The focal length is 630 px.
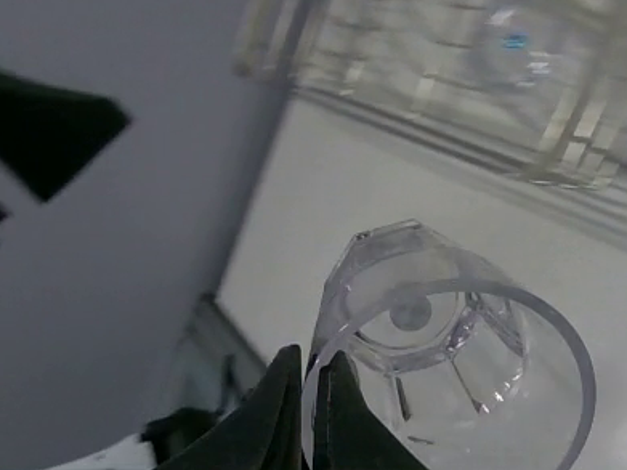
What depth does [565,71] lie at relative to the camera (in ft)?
1.132

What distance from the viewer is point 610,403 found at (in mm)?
382

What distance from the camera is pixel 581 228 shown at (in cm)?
42.2

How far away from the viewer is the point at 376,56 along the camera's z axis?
2.101ft

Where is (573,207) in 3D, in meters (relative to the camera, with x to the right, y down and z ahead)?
(0.180, -0.019, 0.431)

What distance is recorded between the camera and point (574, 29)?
34.4cm

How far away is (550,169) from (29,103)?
1.114 ft

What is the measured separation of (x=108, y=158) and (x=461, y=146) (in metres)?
0.413

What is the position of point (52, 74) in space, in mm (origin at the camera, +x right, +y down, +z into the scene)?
(-271, -165, 675)

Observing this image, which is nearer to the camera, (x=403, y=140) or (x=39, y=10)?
(x=403, y=140)

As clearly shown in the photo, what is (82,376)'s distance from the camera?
0.826 meters

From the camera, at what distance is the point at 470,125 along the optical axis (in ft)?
1.714

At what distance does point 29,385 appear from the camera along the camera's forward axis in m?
0.795

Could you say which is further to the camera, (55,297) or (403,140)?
(55,297)

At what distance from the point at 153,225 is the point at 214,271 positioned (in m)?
0.112

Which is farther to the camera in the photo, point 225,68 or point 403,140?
point 225,68

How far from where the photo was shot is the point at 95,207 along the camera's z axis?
75.0 centimetres

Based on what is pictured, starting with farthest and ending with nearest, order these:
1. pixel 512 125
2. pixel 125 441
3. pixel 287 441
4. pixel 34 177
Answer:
1. pixel 125 441
2. pixel 512 125
3. pixel 34 177
4. pixel 287 441

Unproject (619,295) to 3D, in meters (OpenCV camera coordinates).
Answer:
(0.195, 0.039, 0.392)

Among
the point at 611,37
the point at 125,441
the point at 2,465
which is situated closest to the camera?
the point at 611,37

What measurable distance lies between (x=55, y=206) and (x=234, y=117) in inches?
9.22

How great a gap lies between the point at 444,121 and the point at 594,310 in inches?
8.52

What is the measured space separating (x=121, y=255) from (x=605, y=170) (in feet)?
1.889
